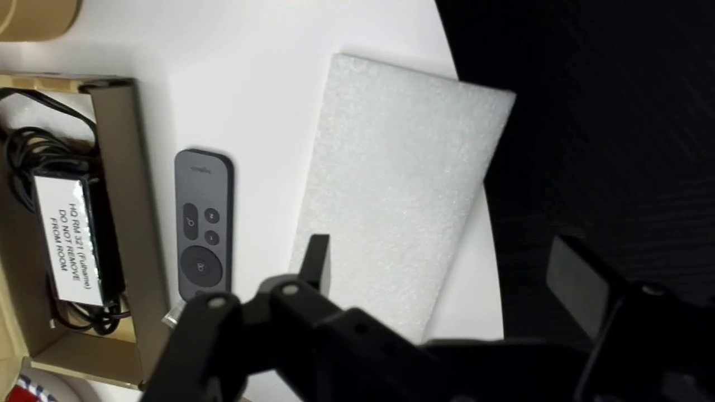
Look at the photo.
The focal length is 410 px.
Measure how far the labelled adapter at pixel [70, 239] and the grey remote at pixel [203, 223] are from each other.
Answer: The distance is about 9.5 cm.
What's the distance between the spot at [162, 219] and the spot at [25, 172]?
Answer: Roughly 11.0 cm in a straight line.
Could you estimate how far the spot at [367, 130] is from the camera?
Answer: I'd say 27.9 cm.
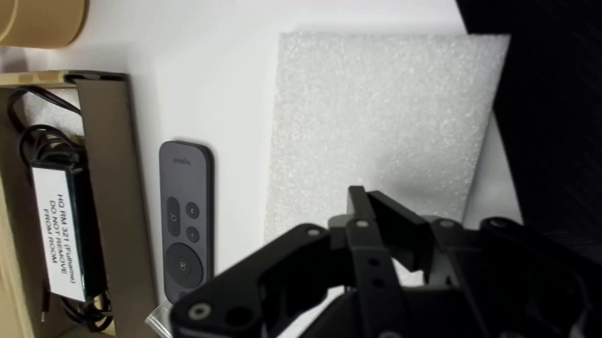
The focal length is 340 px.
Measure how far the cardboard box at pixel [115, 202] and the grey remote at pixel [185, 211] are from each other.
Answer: The distance is about 5.5 cm.
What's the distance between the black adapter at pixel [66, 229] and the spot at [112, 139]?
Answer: Roughly 7.5 cm in a straight line.
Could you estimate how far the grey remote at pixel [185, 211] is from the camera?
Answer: I'd say 26.2 cm.
